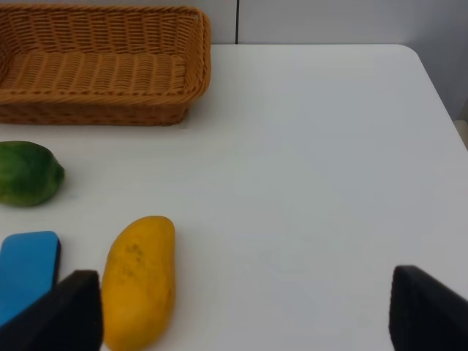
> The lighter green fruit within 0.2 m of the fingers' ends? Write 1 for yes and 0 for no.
0
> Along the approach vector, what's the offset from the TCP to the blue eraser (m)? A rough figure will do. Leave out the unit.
0.23
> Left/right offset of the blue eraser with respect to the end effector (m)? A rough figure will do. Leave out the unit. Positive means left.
0.19
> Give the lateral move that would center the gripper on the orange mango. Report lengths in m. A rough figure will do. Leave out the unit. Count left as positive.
0.08
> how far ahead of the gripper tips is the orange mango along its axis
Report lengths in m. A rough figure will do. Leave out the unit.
0.19
